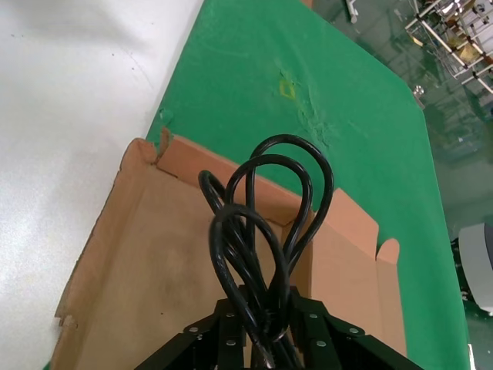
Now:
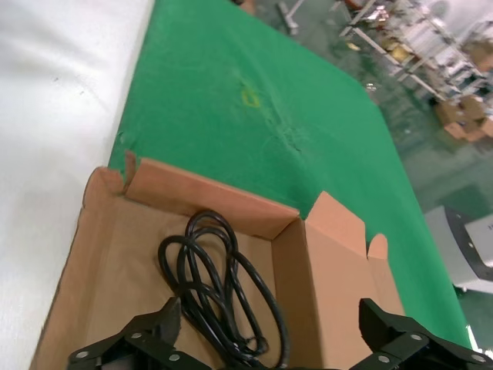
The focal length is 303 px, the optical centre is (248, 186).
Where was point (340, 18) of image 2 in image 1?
[406, 9]
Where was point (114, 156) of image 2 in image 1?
[152, 129]
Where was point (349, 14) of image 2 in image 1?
[417, 5]
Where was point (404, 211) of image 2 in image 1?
[426, 221]
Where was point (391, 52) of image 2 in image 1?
[458, 51]
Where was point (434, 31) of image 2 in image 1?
out of view
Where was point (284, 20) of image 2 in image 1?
[347, 6]
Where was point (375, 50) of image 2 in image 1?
[440, 47]
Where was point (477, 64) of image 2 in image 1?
out of view
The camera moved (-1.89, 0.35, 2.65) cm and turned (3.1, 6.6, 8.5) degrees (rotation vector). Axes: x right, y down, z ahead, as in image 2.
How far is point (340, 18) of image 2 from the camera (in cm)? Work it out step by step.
Same point in image 1: (406, 9)
Lens distortion: small
Without the rotation = (406, 9) rotated by (-3.1, -6.6, -8.5) degrees = (336, 21)
Parallax in x = 336 - 340 = -4 px, too small to triangulate
Depth ≈ 409.0 cm
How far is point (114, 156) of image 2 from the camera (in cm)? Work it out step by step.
Same point in image 1: (152, 129)
Lens distortion: small
Without the rotation = (152, 129) rotated by (-3.1, -6.6, -8.5) degrees = (106, 162)
Parallax in x = 106 - 114 = -8 px, too small to triangulate
Depth ≈ 30.2 cm
